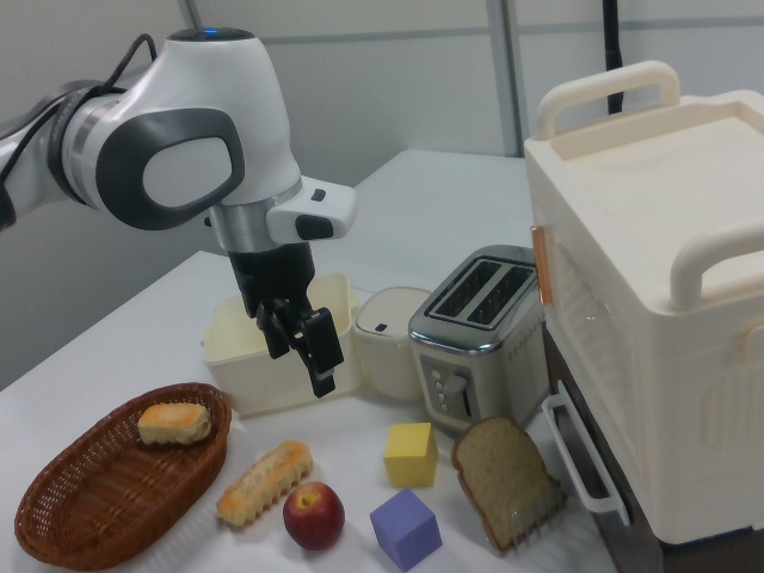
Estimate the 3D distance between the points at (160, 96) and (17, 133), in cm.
14.4
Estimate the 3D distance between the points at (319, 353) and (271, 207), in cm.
14.3
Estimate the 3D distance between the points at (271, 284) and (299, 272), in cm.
2.7
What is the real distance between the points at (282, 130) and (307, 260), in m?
0.13
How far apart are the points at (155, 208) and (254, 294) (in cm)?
15.3
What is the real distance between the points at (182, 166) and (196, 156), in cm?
1.3
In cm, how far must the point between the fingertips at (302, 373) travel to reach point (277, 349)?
4.5
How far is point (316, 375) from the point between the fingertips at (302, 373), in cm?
5.9
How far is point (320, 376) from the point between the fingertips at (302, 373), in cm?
6.5
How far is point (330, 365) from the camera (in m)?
0.67
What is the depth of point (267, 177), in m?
0.60
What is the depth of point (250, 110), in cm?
56.5
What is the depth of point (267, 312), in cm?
71.5
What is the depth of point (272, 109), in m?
0.58
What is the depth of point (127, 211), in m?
0.53
